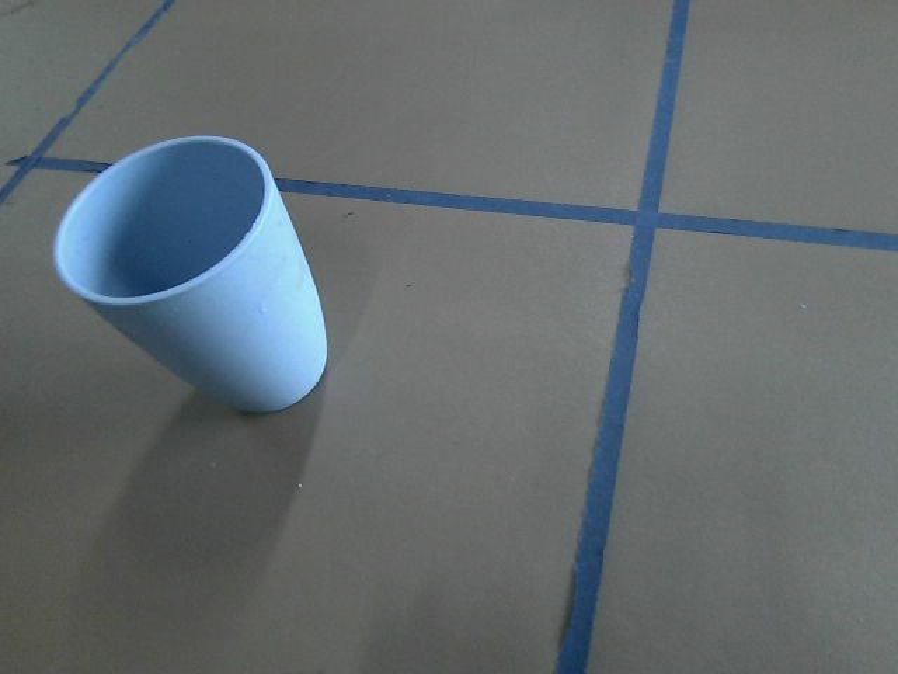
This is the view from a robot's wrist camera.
Q1. The light blue cup is how far from the camera?
(A) 280 millimeters
(B) 187 millimeters
(C) 420 millimeters
A1. (A) 280 millimeters

Q2. Wider than 60 millimeters? I mean the light blue cup.
(A) No
(B) Yes
A2. (B) Yes

Q3. real length of the light blue cup?
(A) 117 millimeters
(B) 48 millimeters
(C) 75 millimeters
(D) 182 millimeters
A3. (A) 117 millimeters

